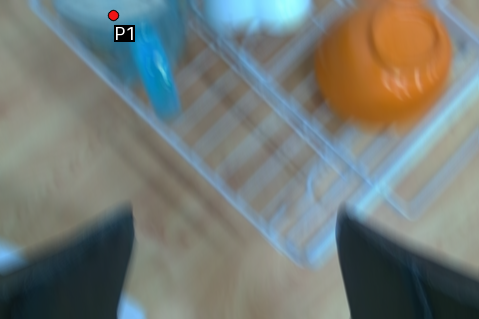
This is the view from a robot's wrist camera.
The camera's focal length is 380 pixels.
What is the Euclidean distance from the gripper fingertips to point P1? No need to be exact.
Approx. 0.14 m.
